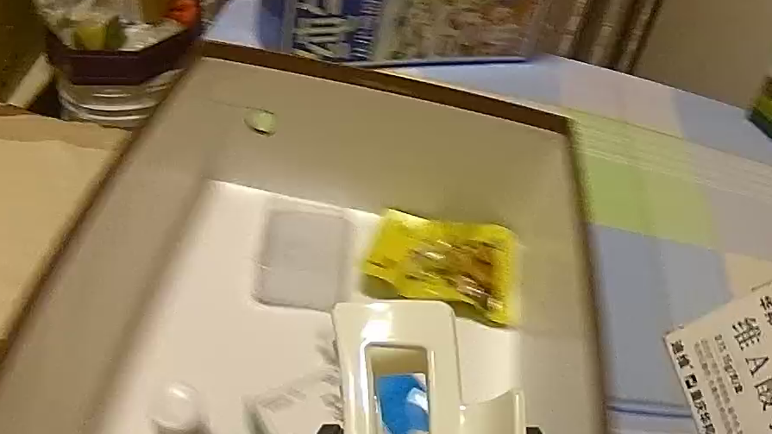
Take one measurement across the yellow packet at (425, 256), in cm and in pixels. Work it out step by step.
Physical size ≈ 9.9 cm
Edges: (371, 243), (514, 280)
Size in the image = √((514 - 371)² + (280 - 243)²) = 148 px
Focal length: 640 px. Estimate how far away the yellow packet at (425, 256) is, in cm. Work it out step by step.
Distance = focal length · physical size / size in the image = 640 · 9.9 / 148 = 42.8 cm
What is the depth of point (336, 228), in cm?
44.0
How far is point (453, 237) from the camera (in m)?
0.435
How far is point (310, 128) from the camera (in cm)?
41.0
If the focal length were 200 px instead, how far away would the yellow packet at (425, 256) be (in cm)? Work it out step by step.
Distance = focal length · physical size / size in the image = 200 · 9.9 / 148 = 13.4 cm
